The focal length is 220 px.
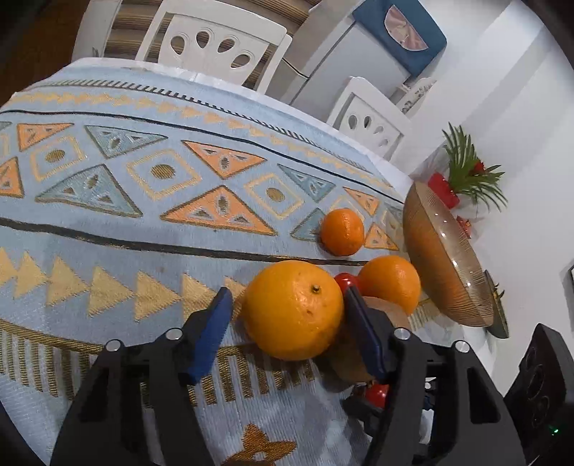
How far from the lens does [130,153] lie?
0.133 meters

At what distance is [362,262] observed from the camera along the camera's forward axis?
0.720ft

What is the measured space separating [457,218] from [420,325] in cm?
69.4

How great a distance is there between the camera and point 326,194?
25.1 centimetres

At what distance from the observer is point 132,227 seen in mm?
110

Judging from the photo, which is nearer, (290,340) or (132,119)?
(290,340)

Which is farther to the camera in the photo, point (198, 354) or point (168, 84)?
point (168, 84)

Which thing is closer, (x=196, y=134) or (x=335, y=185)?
(x=196, y=134)

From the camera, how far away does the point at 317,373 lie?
12.3 centimetres

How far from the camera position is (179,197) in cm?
14.1

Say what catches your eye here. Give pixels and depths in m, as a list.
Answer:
- orange [292,309]: 0.095 m

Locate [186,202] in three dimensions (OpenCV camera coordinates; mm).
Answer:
(-71, -24, 143)

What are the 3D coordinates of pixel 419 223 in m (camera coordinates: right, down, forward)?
(0.160, -0.015, 0.235)

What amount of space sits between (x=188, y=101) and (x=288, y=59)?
1.174m

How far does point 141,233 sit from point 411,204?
0.969 ft

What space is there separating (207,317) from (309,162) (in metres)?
0.234

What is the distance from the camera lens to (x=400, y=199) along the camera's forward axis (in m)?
0.407

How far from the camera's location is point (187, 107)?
0.649 ft
